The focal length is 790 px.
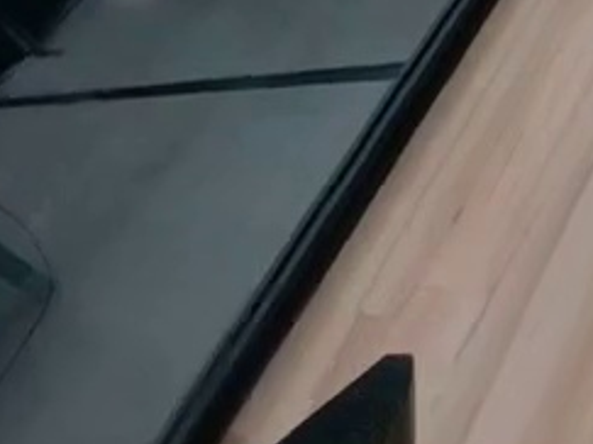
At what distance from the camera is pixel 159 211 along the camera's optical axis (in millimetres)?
2758

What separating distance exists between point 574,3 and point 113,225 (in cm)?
257.8

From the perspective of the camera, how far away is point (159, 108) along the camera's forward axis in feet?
11.188

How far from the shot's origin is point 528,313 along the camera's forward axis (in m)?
0.323

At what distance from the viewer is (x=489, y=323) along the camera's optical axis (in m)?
0.333

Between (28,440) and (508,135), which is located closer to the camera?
(508,135)

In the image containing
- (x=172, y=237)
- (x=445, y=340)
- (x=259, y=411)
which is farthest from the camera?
(x=172, y=237)

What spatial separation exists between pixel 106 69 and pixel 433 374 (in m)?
4.072

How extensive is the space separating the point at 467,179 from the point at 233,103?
8.675 ft

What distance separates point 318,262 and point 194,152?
8.240ft

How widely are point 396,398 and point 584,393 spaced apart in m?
0.218

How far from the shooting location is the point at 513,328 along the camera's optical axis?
0.323 meters

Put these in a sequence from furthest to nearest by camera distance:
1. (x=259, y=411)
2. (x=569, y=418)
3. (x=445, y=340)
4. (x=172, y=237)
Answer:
(x=172, y=237), (x=259, y=411), (x=445, y=340), (x=569, y=418)

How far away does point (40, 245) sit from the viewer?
10.387ft

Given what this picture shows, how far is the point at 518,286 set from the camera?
1.102 ft

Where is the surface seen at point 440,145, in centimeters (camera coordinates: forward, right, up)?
(44.2, 8.1, 4.3)

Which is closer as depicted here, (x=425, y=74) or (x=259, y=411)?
(x=259, y=411)

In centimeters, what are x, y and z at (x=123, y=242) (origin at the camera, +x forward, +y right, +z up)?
(276.3, -55.2, -7.2)

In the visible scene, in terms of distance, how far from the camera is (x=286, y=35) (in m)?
3.125

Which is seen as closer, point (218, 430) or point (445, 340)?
point (445, 340)

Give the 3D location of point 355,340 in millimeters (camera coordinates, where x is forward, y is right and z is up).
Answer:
(380, 29, -57)

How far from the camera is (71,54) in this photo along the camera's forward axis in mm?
4747

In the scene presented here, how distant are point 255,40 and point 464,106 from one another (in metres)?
2.909
